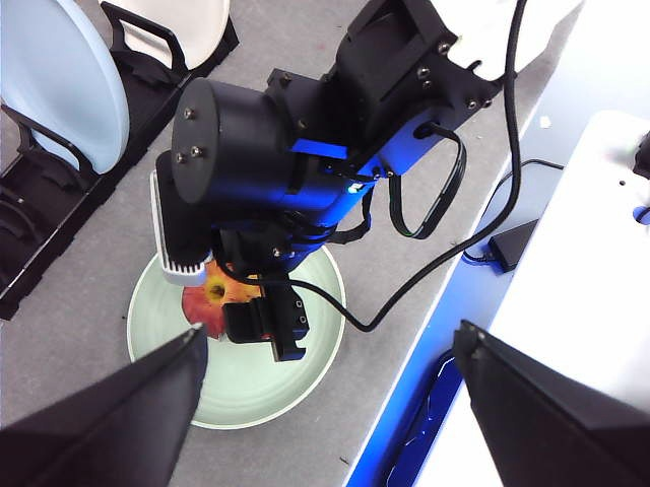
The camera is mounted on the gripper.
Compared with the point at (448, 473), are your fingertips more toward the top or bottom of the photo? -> The fingertips are closer to the top edge than the point at (448, 473).
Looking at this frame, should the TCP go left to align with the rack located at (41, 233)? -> Yep
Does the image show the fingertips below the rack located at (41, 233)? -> Yep.
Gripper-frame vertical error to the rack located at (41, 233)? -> Go 82 millimetres down.
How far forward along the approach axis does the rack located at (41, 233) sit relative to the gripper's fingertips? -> I'd say 328 millimetres.
